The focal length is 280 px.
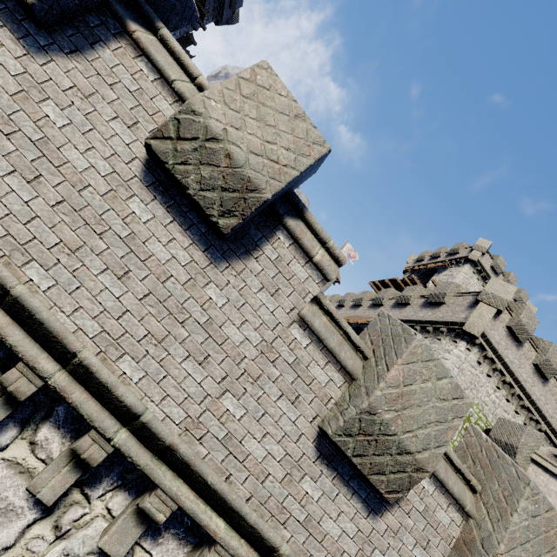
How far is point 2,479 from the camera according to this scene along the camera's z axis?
116 inches

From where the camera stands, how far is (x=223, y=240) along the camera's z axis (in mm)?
3506

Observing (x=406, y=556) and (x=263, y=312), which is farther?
(x=406, y=556)

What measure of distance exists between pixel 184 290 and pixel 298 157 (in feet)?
6.93

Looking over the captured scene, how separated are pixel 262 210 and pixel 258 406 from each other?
2492mm

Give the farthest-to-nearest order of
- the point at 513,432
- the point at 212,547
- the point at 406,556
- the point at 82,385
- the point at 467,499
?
the point at 513,432
the point at 467,499
the point at 406,556
the point at 212,547
the point at 82,385

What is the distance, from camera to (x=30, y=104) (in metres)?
2.97

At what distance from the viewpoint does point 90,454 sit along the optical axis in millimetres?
2932

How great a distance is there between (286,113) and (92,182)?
2.38 meters

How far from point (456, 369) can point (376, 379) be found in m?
14.6

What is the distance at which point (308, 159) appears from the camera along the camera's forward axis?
3436 millimetres

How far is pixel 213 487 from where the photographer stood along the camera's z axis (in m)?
3.16

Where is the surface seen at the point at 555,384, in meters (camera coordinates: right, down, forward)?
(16.90, 6.45, 16.98)

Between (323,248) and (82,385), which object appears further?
(323,248)

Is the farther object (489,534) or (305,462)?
(489,534)

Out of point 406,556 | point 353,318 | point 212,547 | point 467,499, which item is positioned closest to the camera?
point 212,547

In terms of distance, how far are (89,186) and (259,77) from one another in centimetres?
234

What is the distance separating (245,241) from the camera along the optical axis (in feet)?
11.8

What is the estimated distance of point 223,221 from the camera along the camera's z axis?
10.6 feet

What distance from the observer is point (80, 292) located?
2.94 metres

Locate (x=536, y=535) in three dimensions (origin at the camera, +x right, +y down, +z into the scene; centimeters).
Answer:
(378, 376, 407)

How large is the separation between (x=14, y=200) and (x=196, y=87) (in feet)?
8.24

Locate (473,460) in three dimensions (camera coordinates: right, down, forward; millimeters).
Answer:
(3448, 3217, 4914)
